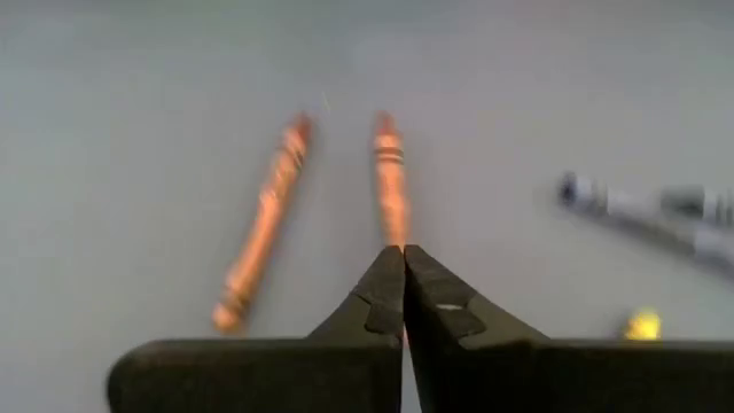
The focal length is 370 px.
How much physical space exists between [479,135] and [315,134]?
7.1cm

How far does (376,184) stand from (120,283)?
0.10 m

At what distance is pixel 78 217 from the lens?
0.15 metres

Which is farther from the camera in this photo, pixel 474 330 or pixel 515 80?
pixel 515 80

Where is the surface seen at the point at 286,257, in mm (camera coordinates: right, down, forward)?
(-30, 19, 141)

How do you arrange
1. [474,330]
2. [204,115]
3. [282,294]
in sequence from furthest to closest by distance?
[204,115] > [282,294] > [474,330]

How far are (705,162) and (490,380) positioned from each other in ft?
0.57

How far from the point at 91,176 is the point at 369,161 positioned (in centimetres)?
11.5

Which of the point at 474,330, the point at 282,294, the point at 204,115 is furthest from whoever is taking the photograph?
the point at 204,115

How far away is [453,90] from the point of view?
0.558ft

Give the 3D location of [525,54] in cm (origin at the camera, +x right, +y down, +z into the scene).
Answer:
(7.7, -7.3, 17.8)

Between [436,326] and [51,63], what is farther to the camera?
[51,63]

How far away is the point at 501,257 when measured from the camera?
0.14 meters

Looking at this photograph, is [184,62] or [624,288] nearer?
[624,288]

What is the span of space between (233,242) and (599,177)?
151 millimetres

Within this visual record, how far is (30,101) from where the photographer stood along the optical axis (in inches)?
6.47

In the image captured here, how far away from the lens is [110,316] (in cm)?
13.3

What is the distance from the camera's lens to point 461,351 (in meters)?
0.06

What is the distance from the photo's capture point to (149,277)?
13.8 centimetres

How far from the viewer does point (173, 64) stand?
173 millimetres

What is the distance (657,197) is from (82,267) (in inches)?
8.98

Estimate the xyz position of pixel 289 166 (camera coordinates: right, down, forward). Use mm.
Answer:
(-30, -16, 152)

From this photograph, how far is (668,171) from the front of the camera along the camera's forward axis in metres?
0.16
